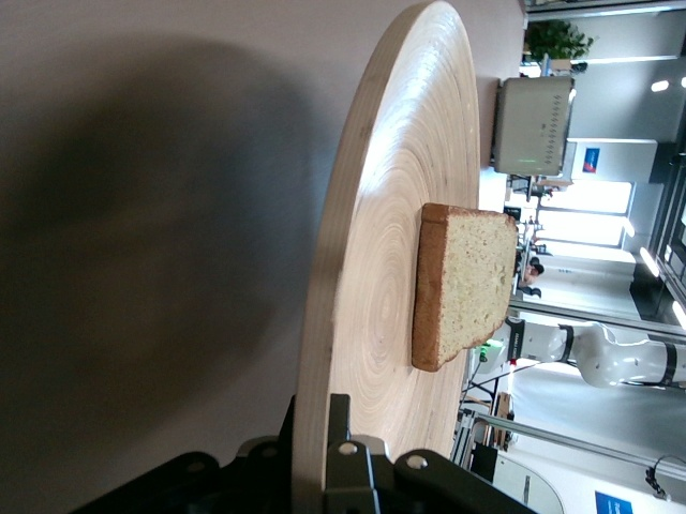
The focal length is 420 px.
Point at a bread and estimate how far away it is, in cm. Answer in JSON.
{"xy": [467, 245], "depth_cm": 29.1}
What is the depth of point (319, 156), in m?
0.271
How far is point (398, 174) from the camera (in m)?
0.217
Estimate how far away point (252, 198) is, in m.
0.213
